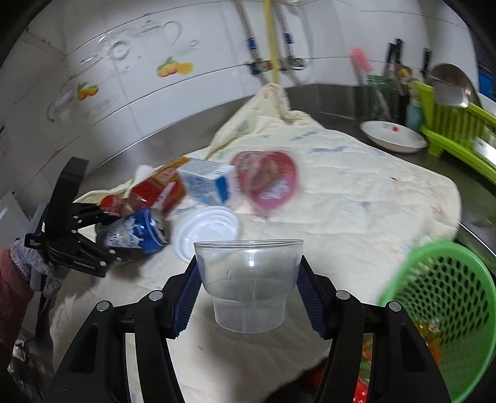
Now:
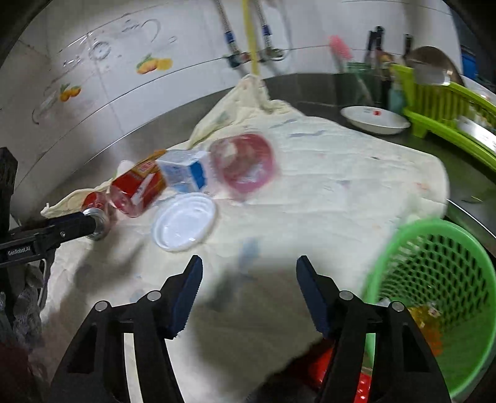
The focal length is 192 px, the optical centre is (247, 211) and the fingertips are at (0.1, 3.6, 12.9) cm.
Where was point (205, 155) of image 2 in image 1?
[231, 169]
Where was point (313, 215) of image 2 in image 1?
[333, 237]
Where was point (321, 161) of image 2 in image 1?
[342, 180]
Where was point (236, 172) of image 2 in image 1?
[259, 187]
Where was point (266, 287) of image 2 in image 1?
[292, 309]
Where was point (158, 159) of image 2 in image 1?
[180, 168]
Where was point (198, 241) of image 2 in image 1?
[221, 256]
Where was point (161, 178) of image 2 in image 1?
[182, 187]
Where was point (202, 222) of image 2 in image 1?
[226, 237]
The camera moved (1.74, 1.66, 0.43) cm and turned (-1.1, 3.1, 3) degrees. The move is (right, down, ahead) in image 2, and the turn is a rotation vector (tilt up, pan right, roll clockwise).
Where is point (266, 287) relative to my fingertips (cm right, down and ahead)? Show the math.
Match in image 1: (292, 309)
Lens distortion: too large to triangulate
Depth ≈ 16.2 cm
Right of the camera ≈ 1.7 cm
Down from the camera ≈ 6.9 cm
From the fingertips = (right, down, depth) - fingertips = (1.7, 6.9, 16.2) - (0.1, 3.6, 12.9) = (1.6, 3.3, 3.3) cm
Between the fingers? no
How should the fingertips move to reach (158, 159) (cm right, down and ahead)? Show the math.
Match in image 1: (180, 168)
Lens distortion: too large to triangulate
Depth ≈ 28.8 cm
Right of the camera ≈ -14.8 cm
Down from the camera ≈ -8.7 cm
From the fingertips = (right, down, depth) - fingertips = (-14.8, -8.7, 28.8) - (0.1, 3.6, 12.9) = (-14.9, -12.3, 15.9) cm
Between the fingers? no
